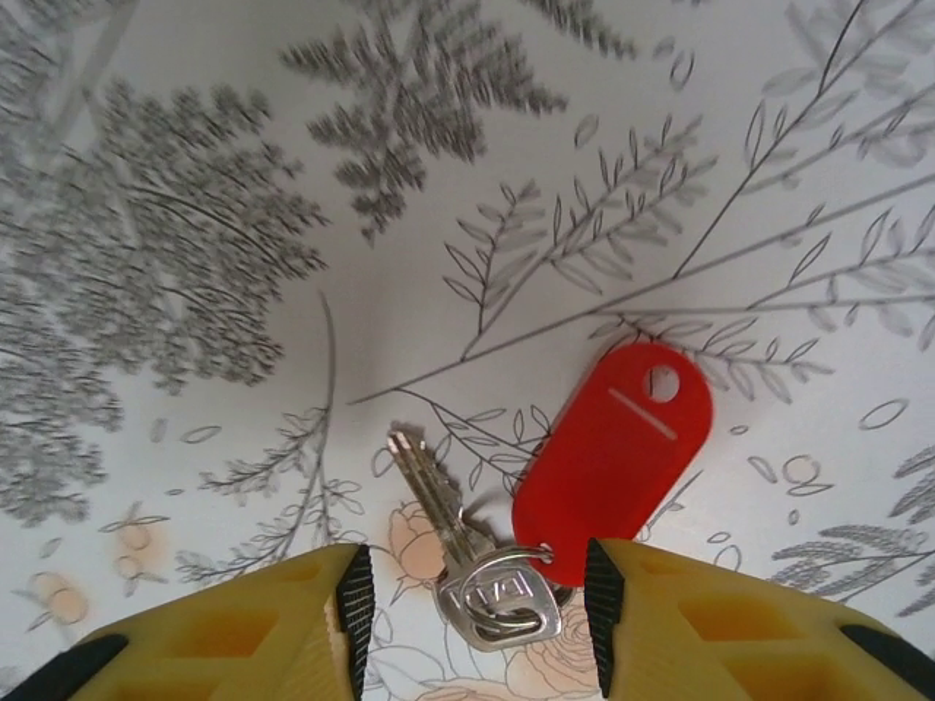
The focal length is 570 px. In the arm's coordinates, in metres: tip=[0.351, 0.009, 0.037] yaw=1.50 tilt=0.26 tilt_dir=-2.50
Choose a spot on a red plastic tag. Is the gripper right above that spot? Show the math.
Red plastic tag: at (621, 444)
Going straight down, the gripper lands at: (495, 503)
Gap right in the image ≈ 0.024 m
Gap up in the image ≈ 0.015 m
Image right, in the arm's axes = (cos(yaw), sin(yaw)) = (cos(1.50), sin(1.50)) = (0.071, 0.997)
Image up, in the arm's axes = (-sin(yaw), cos(yaw)) = (-0.997, 0.071)
Move = gap right × image right + gap up × image up = 0.024 × (0.071, 0.997) + 0.015 × (-0.997, 0.071) = (-0.013, 0.025) m
Target = tip + move = (0.351, 0.009) + (-0.013, 0.025) = (0.338, 0.034) m
Length of the move = √((-0.013)² + 0.025²) = 0.028 m
Lined up (within 0.02 m)? 0.028 ≥ 0.02, so no
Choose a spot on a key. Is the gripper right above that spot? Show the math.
Key: at (507, 606)
Going straight down, the gripper lands at: (495, 503)
Gap right in the image ≈ 0.003 m
Gap up in the image ≈ -0.024 m
Image right, in the arm's axes = (cos(yaw), sin(yaw)) = (cos(1.50), sin(1.50)) = (0.071, 0.997)
Image up, in the arm's axes = (-sin(yaw), cos(yaw)) = (-0.997, 0.071)
Move = gap right × image right + gap up × image up = 0.003 × (0.071, 0.997) + (-0.024) × (-0.997, 0.071) = (0.024, 0.001) m
Target = tip + move = (0.351, 0.009) + (0.024, 0.001) = (0.375, 0.010) m
Length of the move = √(0.024² + 0.001²) = 0.024 m
Lined up (within 0.02 m)? 0.024 ≥ 0.02, so no
